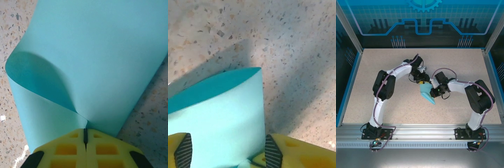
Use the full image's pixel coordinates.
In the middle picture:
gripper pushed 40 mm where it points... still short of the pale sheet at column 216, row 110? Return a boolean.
False
